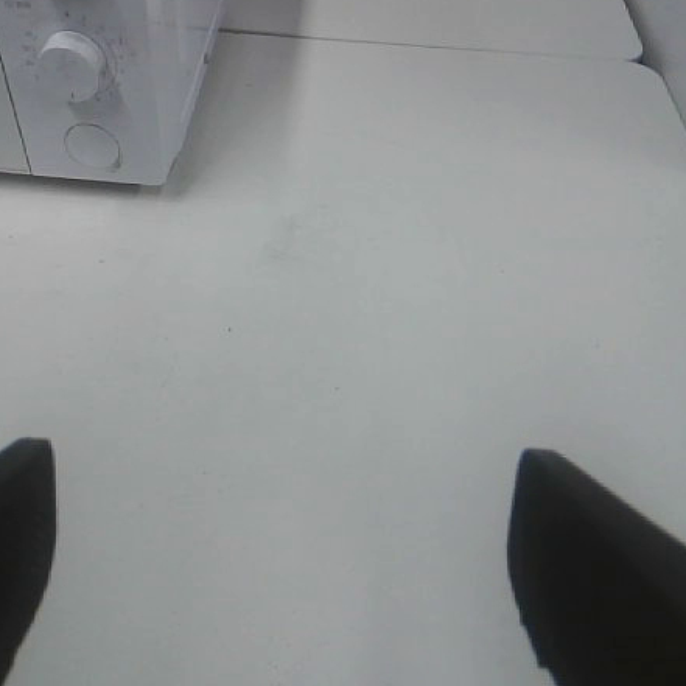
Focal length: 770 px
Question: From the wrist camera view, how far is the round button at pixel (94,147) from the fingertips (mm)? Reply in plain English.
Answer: 432 mm.

